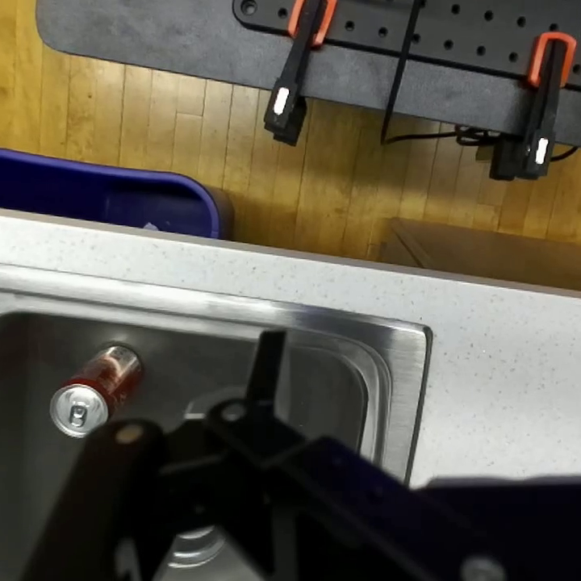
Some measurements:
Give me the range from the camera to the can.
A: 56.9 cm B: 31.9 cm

A: 56.9 cm

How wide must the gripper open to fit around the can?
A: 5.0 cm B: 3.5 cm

A: 5.0 cm

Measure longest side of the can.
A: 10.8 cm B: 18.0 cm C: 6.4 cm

A: 10.8 cm

